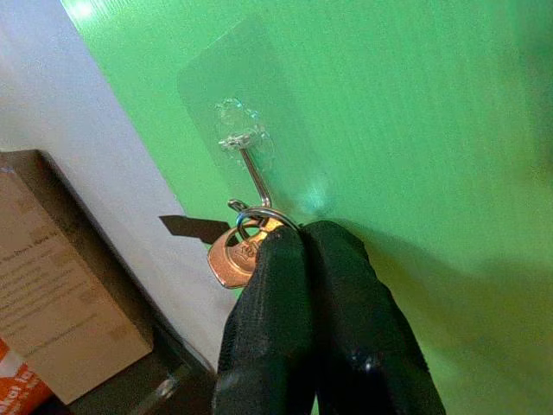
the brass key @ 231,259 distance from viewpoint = 11 cm
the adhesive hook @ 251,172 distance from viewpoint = 10 cm
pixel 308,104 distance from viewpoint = 8 cm
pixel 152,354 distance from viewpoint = 60 cm
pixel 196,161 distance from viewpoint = 13 cm
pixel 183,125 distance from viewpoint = 12 cm
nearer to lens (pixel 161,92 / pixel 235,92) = pixel 235,92
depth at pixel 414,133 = 7 cm
